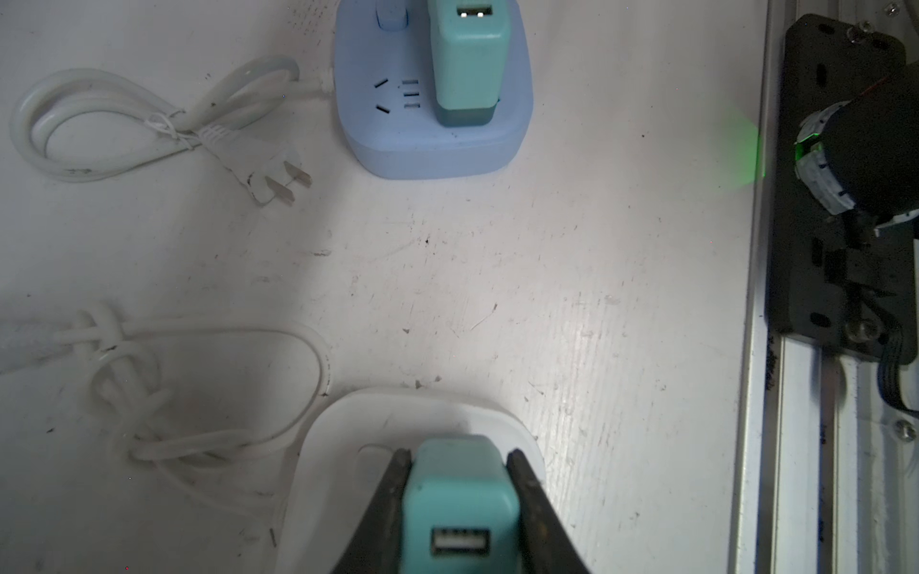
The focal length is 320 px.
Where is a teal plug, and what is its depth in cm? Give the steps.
Pixel: (461, 505)
Edge pixels: (402, 504), (519, 504)
Apparent size = 519 - 402 = 117 px
Actual size: about 2.6 cm
Depth = focal length * actual size / apparent size = 320 * 2.6 / 117 = 7.1 cm
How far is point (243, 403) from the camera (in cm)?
15.3
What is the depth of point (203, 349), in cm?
15.7
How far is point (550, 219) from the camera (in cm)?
18.0
